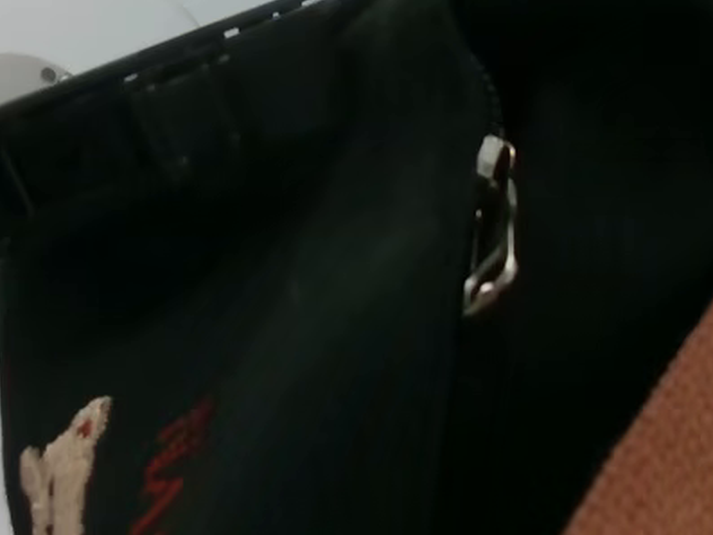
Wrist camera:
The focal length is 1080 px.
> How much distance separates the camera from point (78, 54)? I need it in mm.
715 millimeters
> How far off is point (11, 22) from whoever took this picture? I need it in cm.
70.6 centimeters
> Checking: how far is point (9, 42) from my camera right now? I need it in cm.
70.4 centimeters
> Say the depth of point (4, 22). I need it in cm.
70.4 centimeters
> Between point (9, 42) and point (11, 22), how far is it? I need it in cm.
1.3 centimeters
